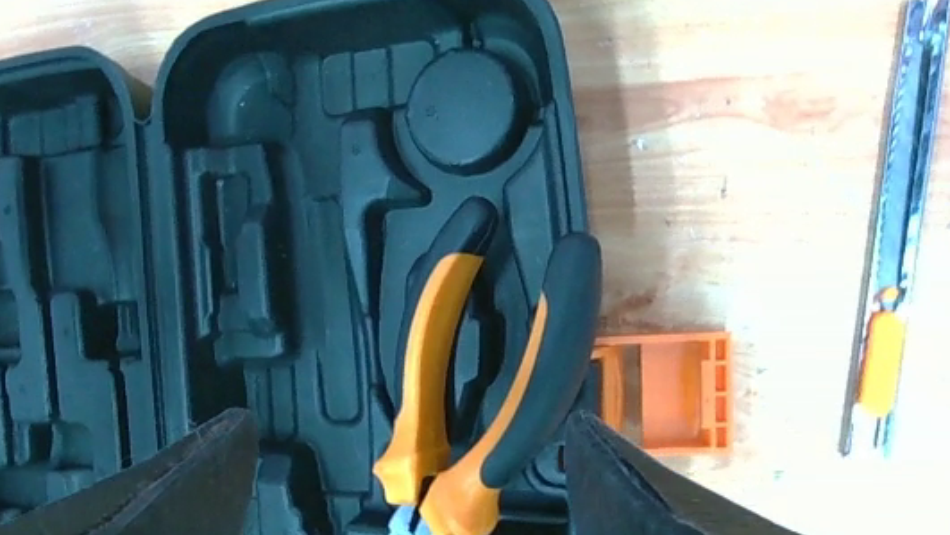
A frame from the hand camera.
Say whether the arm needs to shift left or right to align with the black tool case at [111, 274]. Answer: left
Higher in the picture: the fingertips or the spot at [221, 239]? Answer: the spot at [221, 239]
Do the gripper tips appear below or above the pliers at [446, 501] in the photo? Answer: above
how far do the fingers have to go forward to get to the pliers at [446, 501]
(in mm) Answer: 9 mm
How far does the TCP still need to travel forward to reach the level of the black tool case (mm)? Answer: 116 mm
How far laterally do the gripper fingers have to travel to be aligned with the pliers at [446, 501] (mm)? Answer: 9 mm right
